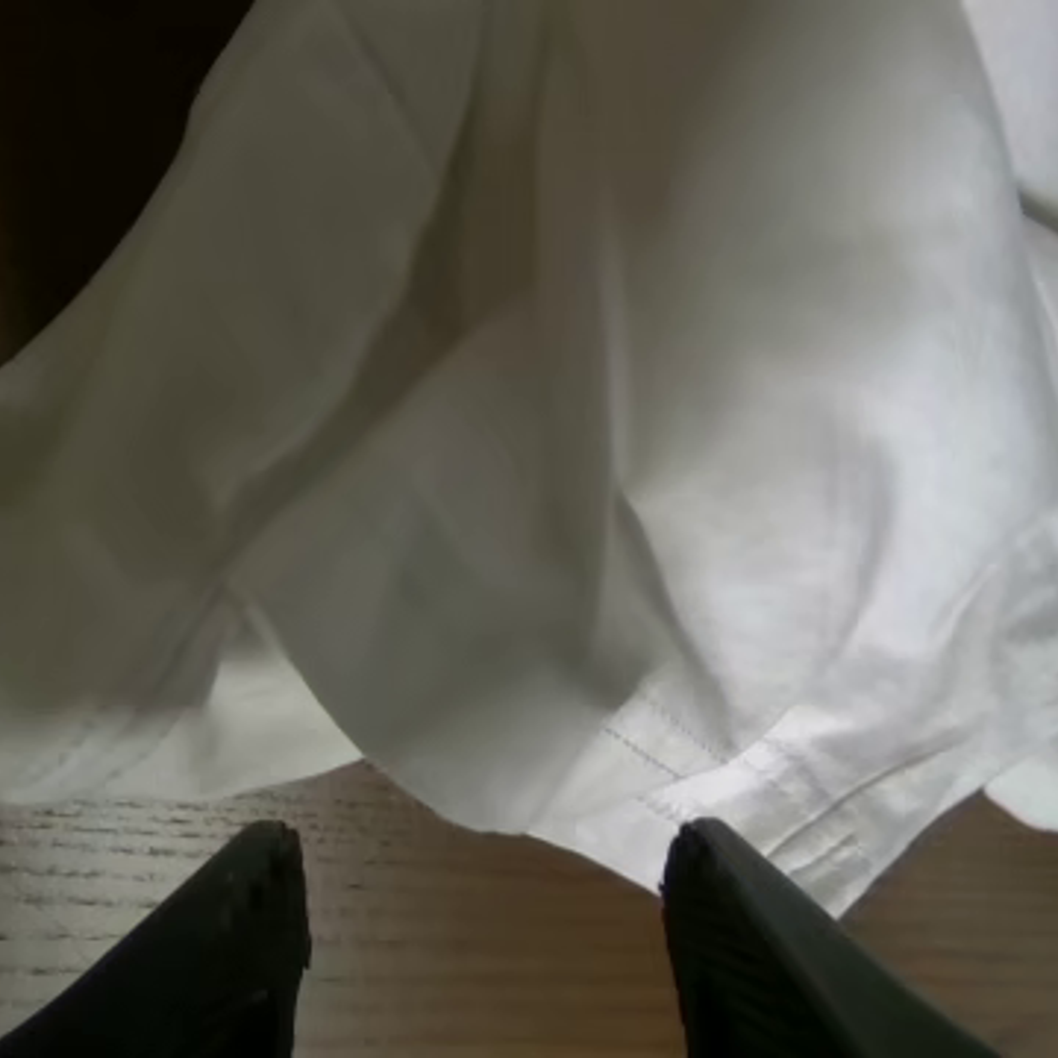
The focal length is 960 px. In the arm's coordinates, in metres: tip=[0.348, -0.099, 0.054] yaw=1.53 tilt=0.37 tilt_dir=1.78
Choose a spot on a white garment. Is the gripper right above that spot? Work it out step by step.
White garment: pixel (662, 295)
Where the gripper would land: (358, 638)
Gap right in the picture: about 0.044 m
Gap up in the picture: about 0.049 m
Picture right, in the arm's axes = (cos(yaw), sin(yaw)) = (cos(1.53), sin(1.53)) = (0.041, 0.999)
Picture up, in the arm's axes = (-sin(yaw), cos(yaw)) = (-0.999, 0.041)
Move = gap right * picture right + gap up * picture up = 0.044 * (0.041, 0.999) + 0.049 * (-0.999, 0.041) = (-0.047, 0.046) m
Target = tip + move = (0.348, -0.099) + (-0.047, 0.046) = (0.301, -0.053) m
Distance to move = sqrt((-0.047)^2 + 0.046^2) = 0.066 m
Lined up (within 0.02 m)? 0.066 >= 0.02, so no
